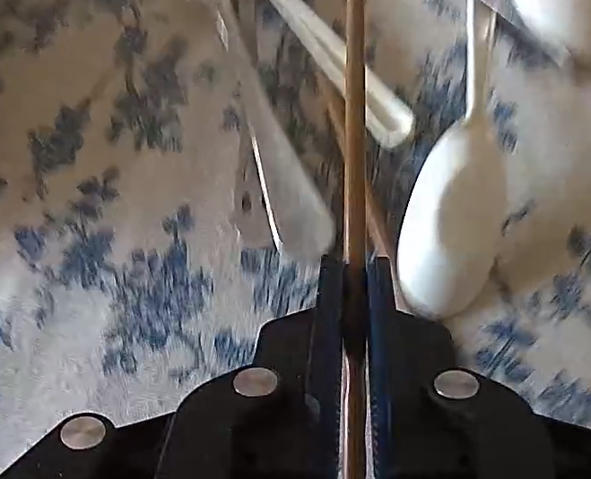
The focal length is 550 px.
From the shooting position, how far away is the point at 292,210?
0.609 feet

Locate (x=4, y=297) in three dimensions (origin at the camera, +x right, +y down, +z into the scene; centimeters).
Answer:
(-10.8, 2.6, 18.5)

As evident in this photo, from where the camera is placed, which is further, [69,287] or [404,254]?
[69,287]

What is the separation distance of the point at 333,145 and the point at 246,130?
0.034 m

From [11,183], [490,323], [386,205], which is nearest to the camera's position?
[490,323]

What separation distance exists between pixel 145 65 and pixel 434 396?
0.195m

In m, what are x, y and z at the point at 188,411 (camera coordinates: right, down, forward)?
(-0.016, 0.025, 0.077)

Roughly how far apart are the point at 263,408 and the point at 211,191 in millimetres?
124

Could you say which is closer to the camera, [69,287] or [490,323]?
[490,323]

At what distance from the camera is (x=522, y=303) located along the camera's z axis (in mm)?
161

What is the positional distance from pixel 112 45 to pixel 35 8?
2.78 inches

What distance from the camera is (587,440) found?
7.2cm

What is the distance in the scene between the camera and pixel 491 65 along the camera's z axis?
198 millimetres

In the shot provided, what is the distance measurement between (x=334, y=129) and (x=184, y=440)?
14.6 cm

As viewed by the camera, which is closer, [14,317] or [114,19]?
[14,317]

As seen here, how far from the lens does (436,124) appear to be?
7.59 inches

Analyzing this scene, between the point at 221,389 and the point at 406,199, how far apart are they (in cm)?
11.7

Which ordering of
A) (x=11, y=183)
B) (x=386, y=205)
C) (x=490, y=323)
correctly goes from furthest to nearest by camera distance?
(x=11, y=183) → (x=386, y=205) → (x=490, y=323)

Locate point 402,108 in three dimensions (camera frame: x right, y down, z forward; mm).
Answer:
(38, -47, 192)

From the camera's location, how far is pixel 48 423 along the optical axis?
6.44 inches

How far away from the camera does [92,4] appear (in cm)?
25.1

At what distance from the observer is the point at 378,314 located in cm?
10.1

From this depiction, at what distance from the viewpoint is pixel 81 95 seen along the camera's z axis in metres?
0.223
